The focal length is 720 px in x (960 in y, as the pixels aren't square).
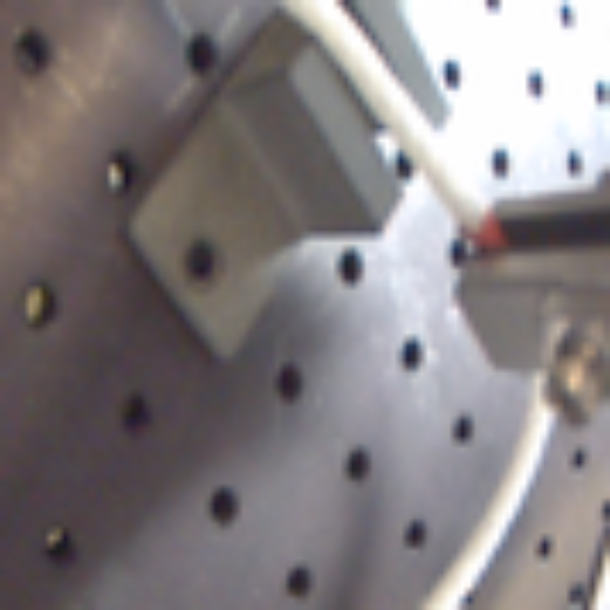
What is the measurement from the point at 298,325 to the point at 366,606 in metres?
0.056

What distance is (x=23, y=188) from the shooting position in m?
0.123

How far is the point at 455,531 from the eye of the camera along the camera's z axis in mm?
186

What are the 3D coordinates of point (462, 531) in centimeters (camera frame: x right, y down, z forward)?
(4.2, 4.6, 18.7)

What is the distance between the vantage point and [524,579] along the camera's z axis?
0.204 meters

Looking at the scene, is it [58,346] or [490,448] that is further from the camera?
[490,448]

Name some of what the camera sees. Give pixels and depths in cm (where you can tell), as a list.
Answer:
- cable (407, 126)
- grey block fixture (270, 161): 14.3 cm

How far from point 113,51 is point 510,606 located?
159 millimetres

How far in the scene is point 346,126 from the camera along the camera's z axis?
0.413 feet

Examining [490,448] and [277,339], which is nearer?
[277,339]

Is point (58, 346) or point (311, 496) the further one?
point (311, 496)

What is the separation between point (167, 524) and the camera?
0.463ft

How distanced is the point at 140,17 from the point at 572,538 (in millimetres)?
175

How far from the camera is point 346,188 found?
130 millimetres

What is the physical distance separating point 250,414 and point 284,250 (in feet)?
0.088

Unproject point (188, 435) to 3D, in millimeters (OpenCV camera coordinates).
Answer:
(-23, 20, 143)

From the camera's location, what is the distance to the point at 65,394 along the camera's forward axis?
129 millimetres

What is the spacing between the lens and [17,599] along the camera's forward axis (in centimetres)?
12.4
